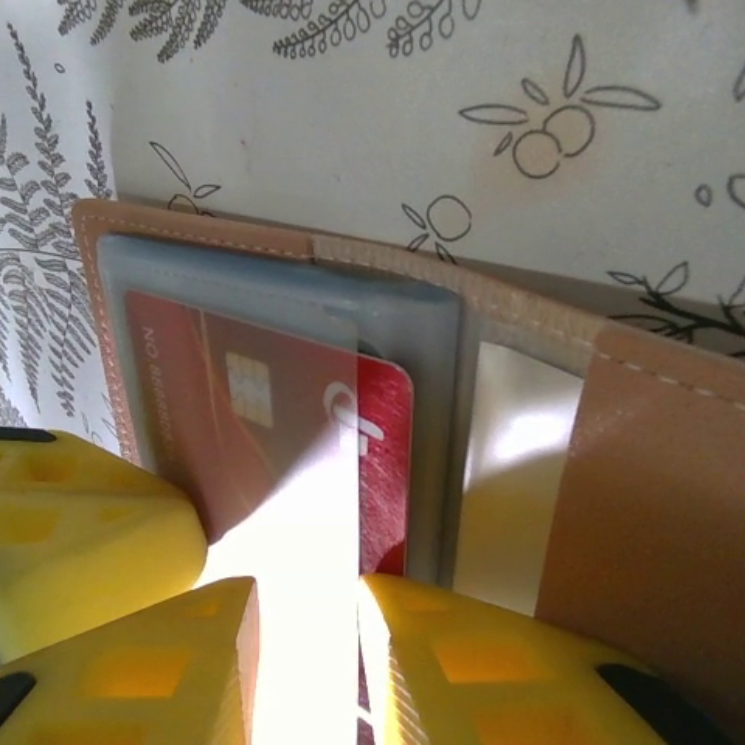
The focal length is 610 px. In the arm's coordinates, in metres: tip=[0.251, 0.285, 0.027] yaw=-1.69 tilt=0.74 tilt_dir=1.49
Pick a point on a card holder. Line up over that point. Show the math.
Card holder: at (675, 512)
Going straight down, the gripper lands at: (331, 587)
Offset right in the image: about 0.040 m
Offset up in the image: about 0.034 m
Image right, in the arm's axes = (cos(yaw), sin(yaw)) = (cos(-1.69), sin(-1.69)) = (-0.119, -0.993)
Image up, in the arm's axes = (-sin(yaw), cos(yaw)) = (0.993, -0.119)
Move = offset right * image right + offset up * image up = 0.040 * (-0.119, -0.993) + 0.034 * (0.993, -0.119) = (0.029, -0.044) m
Goal = tip + move = (0.251, 0.285) + (0.029, -0.044) = (0.280, 0.241) m
Length of the move = sqrt(0.029^2 + (-0.044)^2) = 0.053 m
Lined up before the move (within 0.02 m)? 0.053 >= 0.02, so no
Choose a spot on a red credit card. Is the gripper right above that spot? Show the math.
Red credit card: at (256, 412)
Going straight down, the gripper lands at: (331, 587)
Offset right in the image: about -0.014 m
Offset up in the image: about 0.027 m
Image right, in the arm's axes = (cos(yaw), sin(yaw)) = (cos(-1.69), sin(-1.69)) = (-0.119, -0.993)
Image up, in the arm's axes = (-sin(yaw), cos(yaw)) = (0.993, -0.119)
Move = offset right * image right + offset up * image up = -0.014 * (-0.119, -0.993) + 0.027 * (0.993, -0.119) = (0.028, 0.011) m
Goal = tip + move = (0.251, 0.285) + (0.028, 0.011) = (0.279, 0.296) m
Length of the move = sqrt(0.028^2 + 0.011^2) = 0.030 m
Lined up (within 0.02 m)? 0.030 >= 0.02, so no
